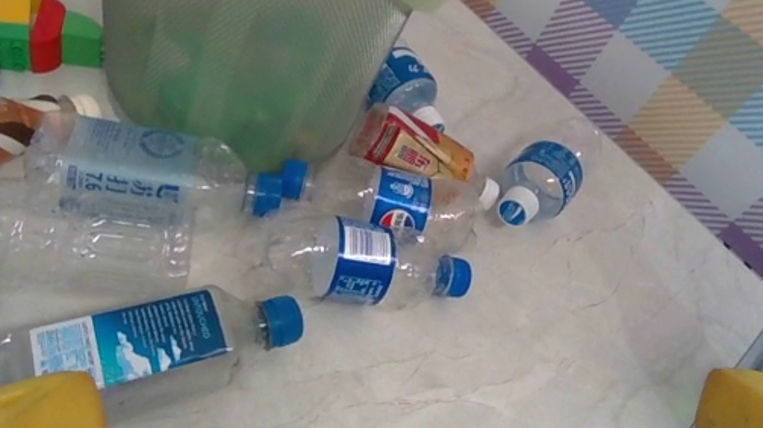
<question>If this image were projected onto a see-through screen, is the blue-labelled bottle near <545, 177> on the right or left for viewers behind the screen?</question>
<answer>left</answer>
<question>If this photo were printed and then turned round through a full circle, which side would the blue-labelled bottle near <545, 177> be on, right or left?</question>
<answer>right</answer>
